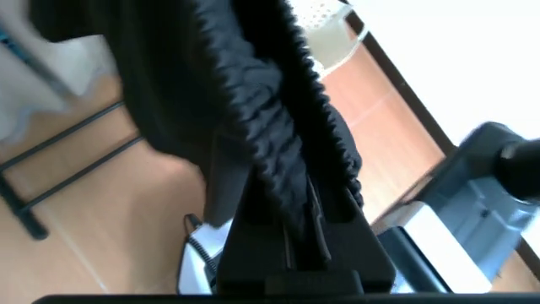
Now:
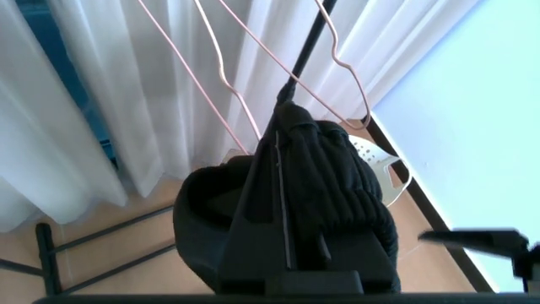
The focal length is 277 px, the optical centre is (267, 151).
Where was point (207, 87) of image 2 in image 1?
out of view
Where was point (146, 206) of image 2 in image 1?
[87, 107]
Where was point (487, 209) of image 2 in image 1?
[442, 51]
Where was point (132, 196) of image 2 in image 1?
[67, 99]
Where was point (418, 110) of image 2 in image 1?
out of view
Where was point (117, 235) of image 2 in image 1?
[66, 142]
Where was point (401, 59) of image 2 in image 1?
out of view
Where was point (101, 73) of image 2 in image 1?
out of view
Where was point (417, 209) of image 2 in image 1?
[376, 67]
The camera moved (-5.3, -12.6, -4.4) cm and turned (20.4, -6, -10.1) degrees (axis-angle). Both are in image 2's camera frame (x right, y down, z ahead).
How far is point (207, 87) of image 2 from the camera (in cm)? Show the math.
Same point in image 1: out of view, so can't triangulate
Estimated depth ≈ 88.9 cm
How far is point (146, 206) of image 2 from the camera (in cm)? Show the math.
Same point in image 1: (87, 107)
Lens distortion: small
With the camera's turn undone = (87, 107) rotated by (-20.4, 6, 10.1) degrees = (129, 179)
Parallax in y = 179 - 206 = -27 px
Pixels from centre = 179 - 151 = 28 px
Depth = (focal length · move down - pixels from centre · move ahead) / parallax = (277 · (-12.6) - 28 · (-4.4)) / (-27) = (-3490.2 - (-123.2)) / (-27) = -3367 / (-27) = 124.7 cm
